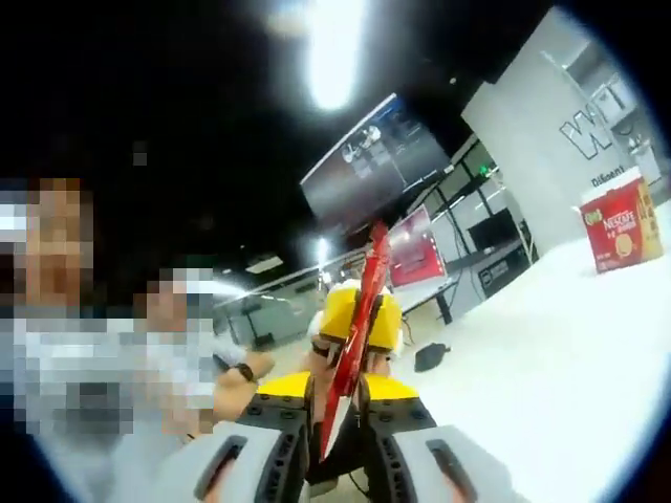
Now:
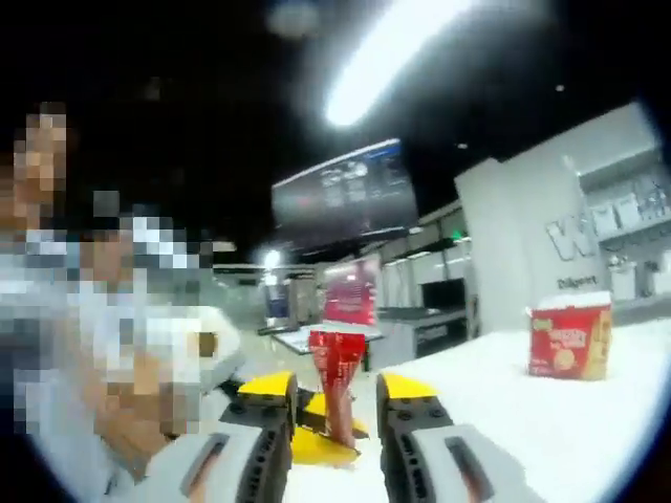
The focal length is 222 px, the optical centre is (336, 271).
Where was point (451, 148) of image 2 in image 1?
[445, 86]
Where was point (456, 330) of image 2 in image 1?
[515, 262]
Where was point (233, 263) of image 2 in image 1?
[285, 275]
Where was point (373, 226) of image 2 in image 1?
[409, 180]
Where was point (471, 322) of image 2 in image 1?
[526, 248]
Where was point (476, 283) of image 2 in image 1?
[519, 209]
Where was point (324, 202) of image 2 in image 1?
[354, 177]
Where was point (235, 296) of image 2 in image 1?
[298, 304]
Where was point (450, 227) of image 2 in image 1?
[475, 164]
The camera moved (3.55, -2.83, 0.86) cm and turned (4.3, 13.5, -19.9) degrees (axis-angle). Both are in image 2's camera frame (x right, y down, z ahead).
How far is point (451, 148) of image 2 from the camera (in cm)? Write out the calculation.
In image 1: (445, 86)
Lens distortion: too large to triangulate
Depth by eye: about 204.8 cm
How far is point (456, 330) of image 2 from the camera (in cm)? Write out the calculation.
In image 1: (515, 262)
Lens distortion: too large to triangulate
Depth by eye: about 226.9 cm
